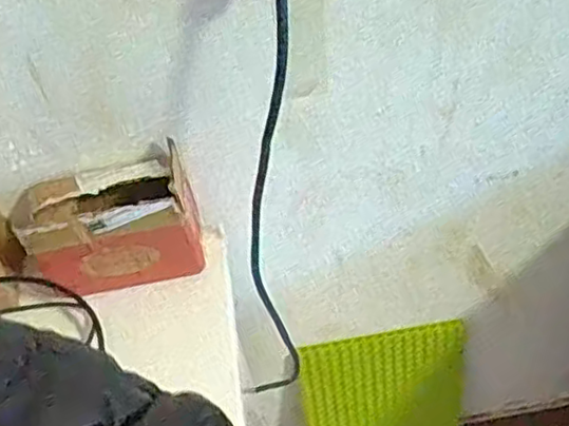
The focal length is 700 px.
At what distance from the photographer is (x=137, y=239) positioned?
2.032ft

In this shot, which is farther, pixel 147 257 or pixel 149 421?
pixel 147 257

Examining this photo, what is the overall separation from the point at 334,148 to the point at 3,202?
316 millimetres

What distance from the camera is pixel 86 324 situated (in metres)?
0.64

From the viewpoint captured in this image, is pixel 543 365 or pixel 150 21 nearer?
pixel 150 21

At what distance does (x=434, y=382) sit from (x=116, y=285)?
503 mm

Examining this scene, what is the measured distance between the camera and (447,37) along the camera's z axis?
0.59 metres

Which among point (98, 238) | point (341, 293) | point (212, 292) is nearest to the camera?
point (98, 238)

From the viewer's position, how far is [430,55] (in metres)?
0.60

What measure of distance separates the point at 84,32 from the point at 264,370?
49.0cm

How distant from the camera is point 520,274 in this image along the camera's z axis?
98.0 cm

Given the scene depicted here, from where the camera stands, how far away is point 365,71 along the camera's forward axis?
608 millimetres

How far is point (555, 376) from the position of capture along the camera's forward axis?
3.464 feet

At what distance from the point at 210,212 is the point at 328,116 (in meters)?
0.14

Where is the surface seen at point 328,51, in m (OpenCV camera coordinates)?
(0.036, -0.132, 0.570)

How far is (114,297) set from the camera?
639mm

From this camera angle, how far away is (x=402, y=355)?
0.93m

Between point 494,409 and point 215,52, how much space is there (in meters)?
0.83

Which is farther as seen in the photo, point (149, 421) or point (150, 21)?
point (150, 21)

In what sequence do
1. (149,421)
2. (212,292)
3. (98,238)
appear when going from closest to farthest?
(149,421) → (98,238) → (212,292)

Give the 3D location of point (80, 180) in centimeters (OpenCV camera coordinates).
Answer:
(-18.1, -2.9, 63.2)

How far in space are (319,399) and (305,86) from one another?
1.708ft

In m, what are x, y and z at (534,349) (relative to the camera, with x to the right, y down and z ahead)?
(0.381, 0.208, 1.057)
